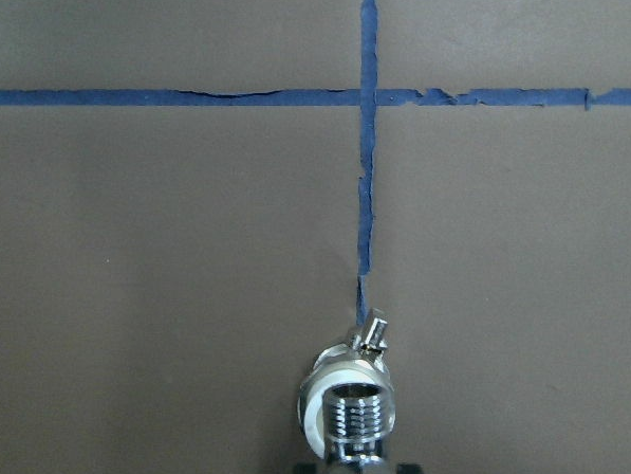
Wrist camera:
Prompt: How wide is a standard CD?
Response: A standard CD is 12 cm across.

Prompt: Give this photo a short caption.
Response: A shiny ridged metal part below crossing strips of torn blue tape on a grey-brown surface.

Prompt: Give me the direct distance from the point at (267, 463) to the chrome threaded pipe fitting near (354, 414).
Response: about 4.0 inches

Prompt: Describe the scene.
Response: A plain grey-brown surface is marked with two crossing strips of blue tape with ragged edges. Near the bottom is a shiny metal object with a ridged cylinder, a pale ring and a small metal stub at its top.

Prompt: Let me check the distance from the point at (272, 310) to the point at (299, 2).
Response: about 7.3 inches

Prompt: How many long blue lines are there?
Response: There are two long blue lines.

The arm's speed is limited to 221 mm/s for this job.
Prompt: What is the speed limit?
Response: 221 mm/s

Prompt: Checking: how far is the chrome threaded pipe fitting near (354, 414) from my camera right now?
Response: about 8.5 inches

